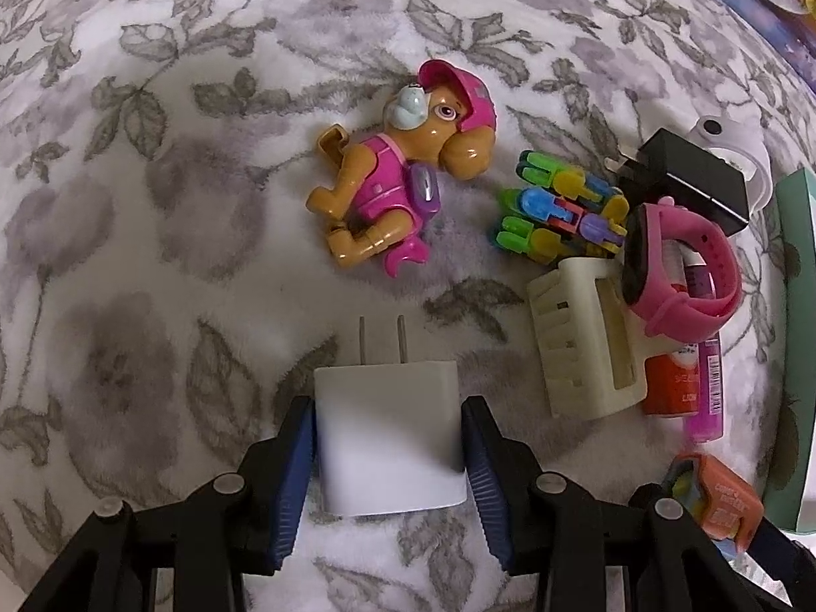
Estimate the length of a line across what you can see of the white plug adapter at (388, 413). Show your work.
Physical span ≈ 3.9 cm
Opposite edges: (316, 420), (460, 408)
Span in the image = √((460 - 316)² + (420 - 408)²) = 144 px
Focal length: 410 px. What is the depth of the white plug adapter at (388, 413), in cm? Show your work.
Distance = focal length · physical span / span in the image = 410 · 3.9 / 144 = 11.1 cm
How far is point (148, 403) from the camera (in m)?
0.124
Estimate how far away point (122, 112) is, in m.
0.145
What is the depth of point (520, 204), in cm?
12.0
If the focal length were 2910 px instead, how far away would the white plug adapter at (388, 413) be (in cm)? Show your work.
Distance = focal length · physical span / span in the image = 2910 · 3.9 / 144 = 78.8 cm
